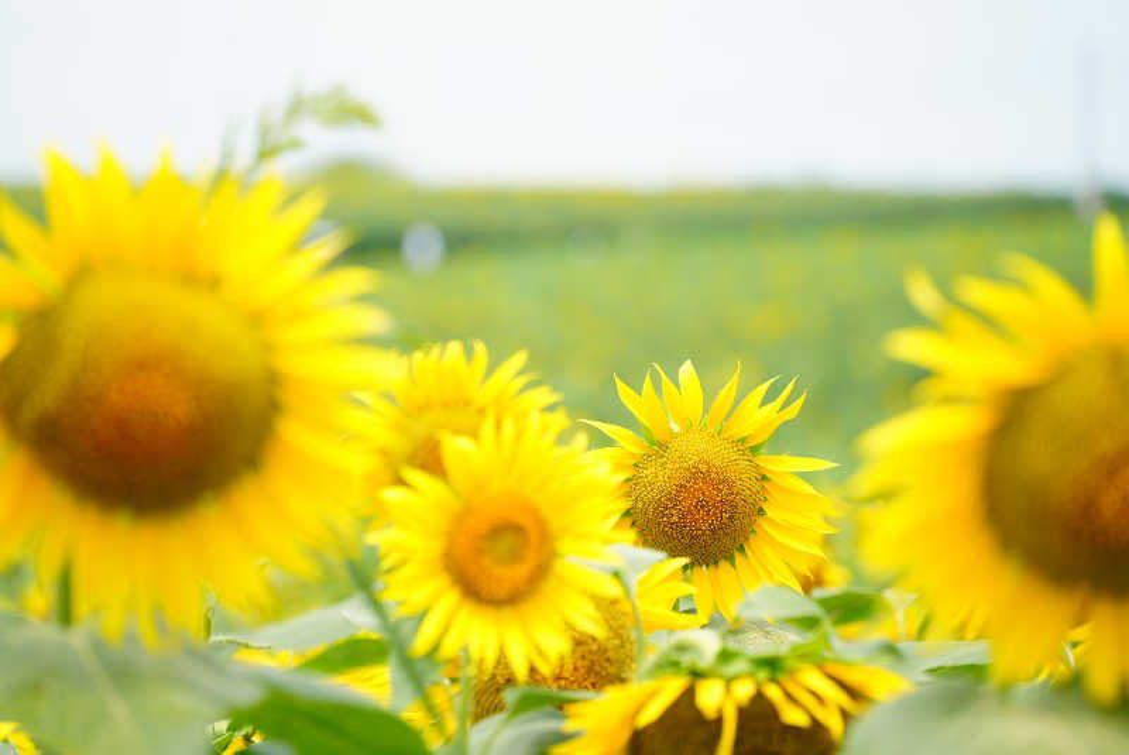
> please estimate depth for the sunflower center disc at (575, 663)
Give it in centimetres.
119.5 centimetres
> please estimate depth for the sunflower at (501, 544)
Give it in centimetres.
113.1 centimetres
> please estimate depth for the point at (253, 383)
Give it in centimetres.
97.9 centimetres
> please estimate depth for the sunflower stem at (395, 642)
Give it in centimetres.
103.4 centimetres
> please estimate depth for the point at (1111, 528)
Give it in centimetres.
92.1 centimetres
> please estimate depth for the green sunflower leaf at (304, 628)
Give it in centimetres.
131.3 centimetres
